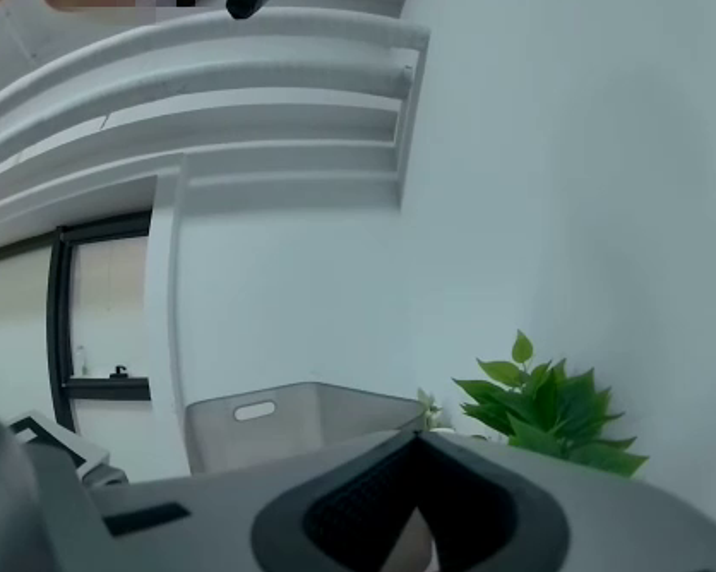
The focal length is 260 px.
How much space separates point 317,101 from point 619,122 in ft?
3.615

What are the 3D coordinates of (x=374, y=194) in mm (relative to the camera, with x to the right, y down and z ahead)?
(61, -393, 1093)

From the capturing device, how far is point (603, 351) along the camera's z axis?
21.9cm

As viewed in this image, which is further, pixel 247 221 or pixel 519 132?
pixel 247 221

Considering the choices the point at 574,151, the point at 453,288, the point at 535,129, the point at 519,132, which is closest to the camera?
the point at 574,151

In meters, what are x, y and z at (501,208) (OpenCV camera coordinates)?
(0.259, -0.150, 0.425)

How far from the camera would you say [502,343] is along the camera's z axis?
426 mm

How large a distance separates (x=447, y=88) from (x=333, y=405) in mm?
831

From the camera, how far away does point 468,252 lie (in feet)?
1.798

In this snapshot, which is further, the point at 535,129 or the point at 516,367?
the point at 535,129

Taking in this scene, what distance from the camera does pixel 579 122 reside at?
235 mm

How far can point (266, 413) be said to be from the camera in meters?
0.480

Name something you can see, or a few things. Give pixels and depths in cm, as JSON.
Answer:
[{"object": "plant", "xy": [545, 410], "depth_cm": 23.1}]

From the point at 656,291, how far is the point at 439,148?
26.10 inches

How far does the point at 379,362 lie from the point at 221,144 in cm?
112.8

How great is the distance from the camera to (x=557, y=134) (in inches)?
10.91

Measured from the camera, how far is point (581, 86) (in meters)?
0.219

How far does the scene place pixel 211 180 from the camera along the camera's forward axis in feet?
3.311
